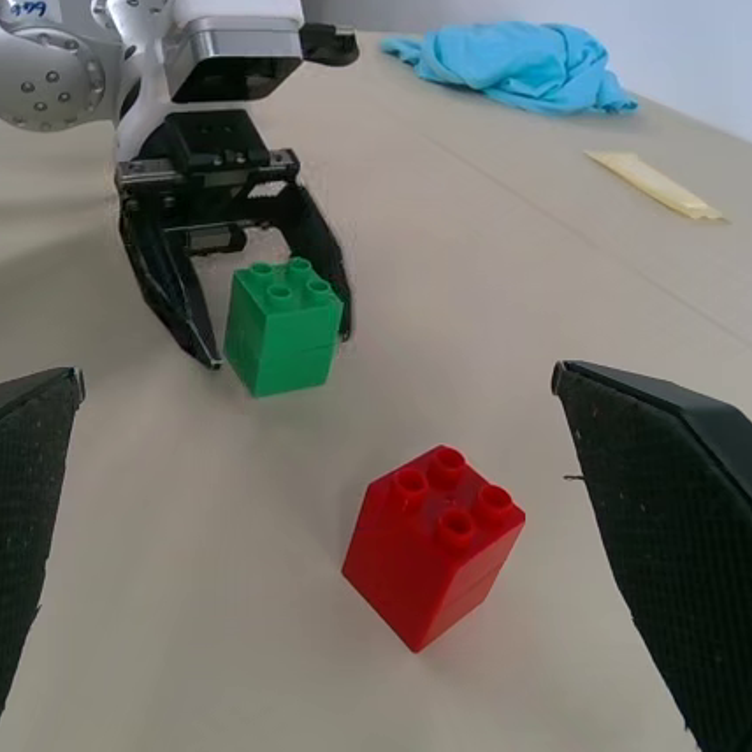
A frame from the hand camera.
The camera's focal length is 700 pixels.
Operator: width of the green cube at (283,325) (inches)? Tell me briefly.
Robot: I'd say 1.6 inches.
Operator: The red cube at (434,536) — how wide is it in reality (inches)? Tell me briefly.
Robot: Probably around 1.9 inches.
